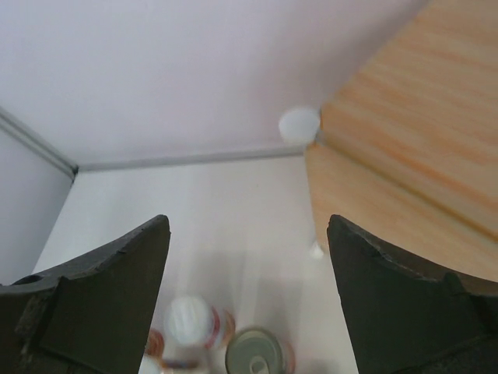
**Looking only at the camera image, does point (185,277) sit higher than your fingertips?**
No.

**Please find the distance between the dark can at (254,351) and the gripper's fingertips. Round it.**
The dark can at (254,351) is 30 centimeters away.

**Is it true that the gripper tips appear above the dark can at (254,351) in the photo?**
Yes.

